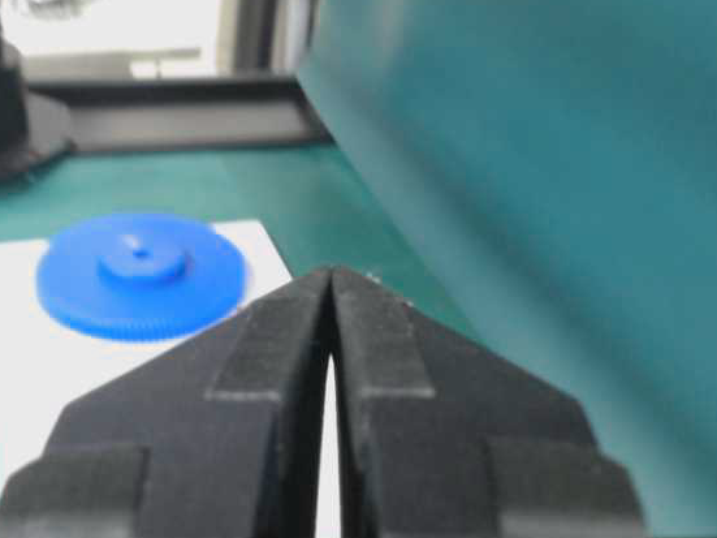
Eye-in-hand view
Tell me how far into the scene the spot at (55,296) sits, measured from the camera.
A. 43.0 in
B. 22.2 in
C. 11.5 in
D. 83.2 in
B
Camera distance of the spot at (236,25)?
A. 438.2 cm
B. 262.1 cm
B
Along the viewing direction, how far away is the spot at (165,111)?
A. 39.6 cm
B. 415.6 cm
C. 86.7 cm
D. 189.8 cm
C
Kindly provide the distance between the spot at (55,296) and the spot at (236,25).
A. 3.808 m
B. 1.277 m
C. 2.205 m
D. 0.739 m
C
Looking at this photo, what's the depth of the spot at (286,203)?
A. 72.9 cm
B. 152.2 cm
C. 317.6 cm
A
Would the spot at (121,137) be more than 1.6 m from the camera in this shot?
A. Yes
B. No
B
